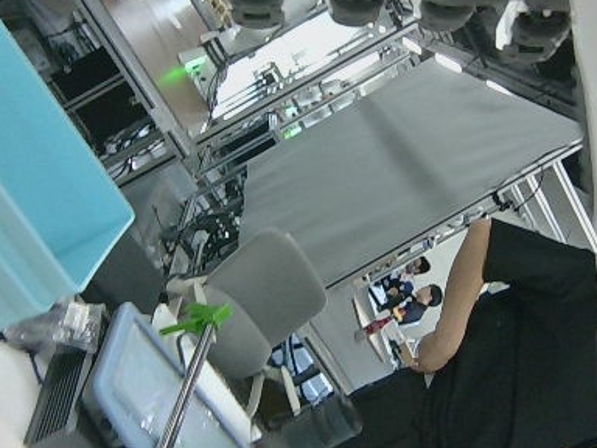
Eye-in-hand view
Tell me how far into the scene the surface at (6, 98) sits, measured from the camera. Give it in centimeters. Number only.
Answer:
60.8
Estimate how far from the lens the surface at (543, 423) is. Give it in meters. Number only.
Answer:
1.381
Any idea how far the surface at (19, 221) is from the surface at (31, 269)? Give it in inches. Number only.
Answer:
1.3
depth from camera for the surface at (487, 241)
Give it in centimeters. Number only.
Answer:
140.4
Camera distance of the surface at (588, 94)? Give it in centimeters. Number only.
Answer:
9.0
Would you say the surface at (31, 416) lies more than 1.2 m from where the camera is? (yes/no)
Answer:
no
